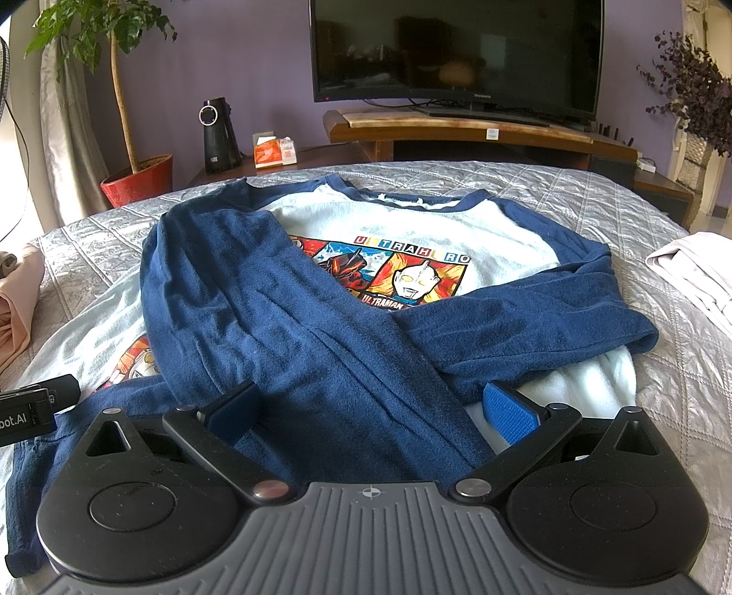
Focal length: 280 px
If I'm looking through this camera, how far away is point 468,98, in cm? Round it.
About 98 centimetres from the camera.
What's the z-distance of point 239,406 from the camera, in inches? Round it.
I'd estimate 4 inches.
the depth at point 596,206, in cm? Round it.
Roughly 31 centimetres from the viewpoint.
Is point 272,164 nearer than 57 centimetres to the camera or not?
No
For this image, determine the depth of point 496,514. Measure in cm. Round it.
Maybe 5 centimetres.
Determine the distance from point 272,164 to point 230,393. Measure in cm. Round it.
That's roughly 111 centimetres.
